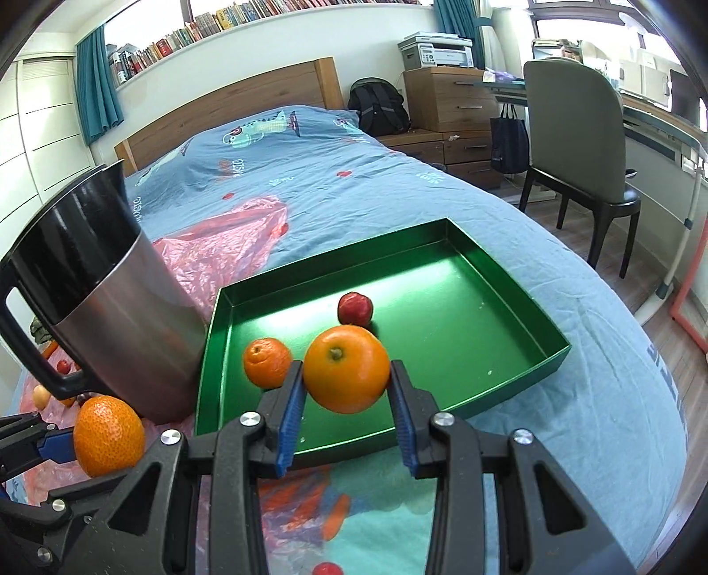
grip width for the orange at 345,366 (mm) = 35
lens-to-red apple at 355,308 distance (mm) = 239
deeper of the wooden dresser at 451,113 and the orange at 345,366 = wooden dresser
